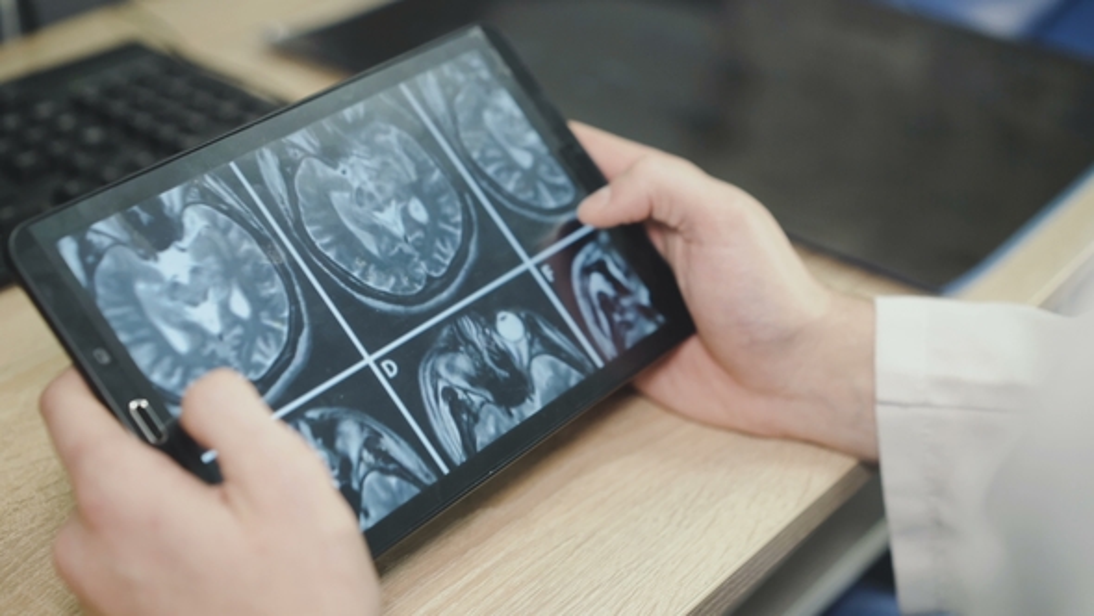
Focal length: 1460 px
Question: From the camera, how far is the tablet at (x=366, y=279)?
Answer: 531 millimeters.

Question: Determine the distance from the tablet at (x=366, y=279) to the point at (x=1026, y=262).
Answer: Just about 305 millimeters.

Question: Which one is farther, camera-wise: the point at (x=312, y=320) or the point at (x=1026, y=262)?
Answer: The point at (x=1026, y=262), it's more distant.

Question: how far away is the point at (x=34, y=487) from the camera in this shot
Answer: Depth: 538 millimeters.

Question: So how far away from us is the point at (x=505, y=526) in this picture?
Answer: It's 535 millimeters away.

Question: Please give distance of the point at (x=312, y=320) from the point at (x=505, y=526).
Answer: Just about 103 millimeters.

